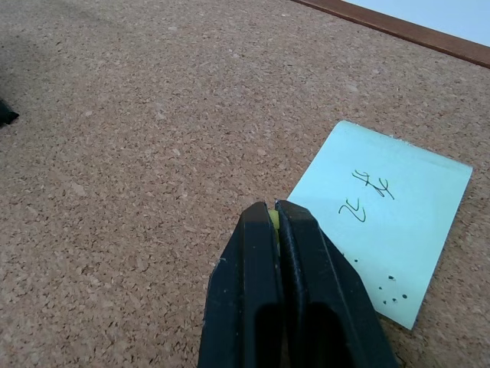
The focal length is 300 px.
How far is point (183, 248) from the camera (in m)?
0.101
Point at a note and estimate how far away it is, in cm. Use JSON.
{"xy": [383, 195], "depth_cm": 11.2}
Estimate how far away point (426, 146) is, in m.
0.126
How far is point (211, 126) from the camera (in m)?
0.136
